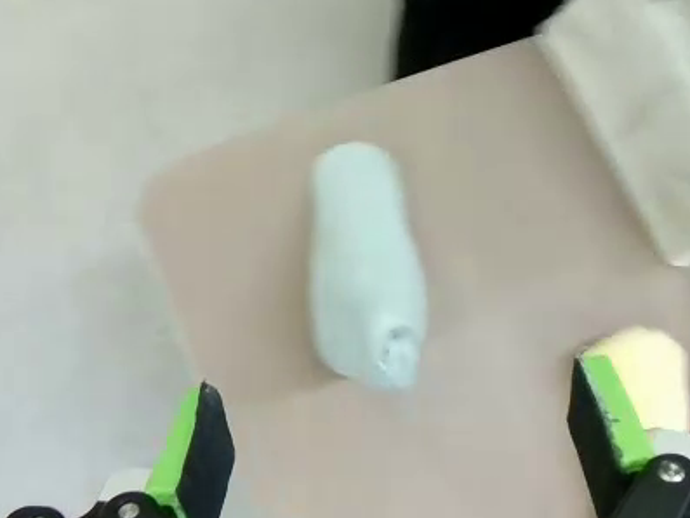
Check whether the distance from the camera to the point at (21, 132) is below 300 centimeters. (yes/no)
yes
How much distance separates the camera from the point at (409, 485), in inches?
about 19 inches
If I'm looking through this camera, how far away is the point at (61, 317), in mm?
about 1311 millimeters
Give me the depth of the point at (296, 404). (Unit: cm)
about 49 centimeters
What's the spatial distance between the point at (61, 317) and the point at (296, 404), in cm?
about 101 centimeters
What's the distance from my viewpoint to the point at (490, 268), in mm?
about 531 millimeters
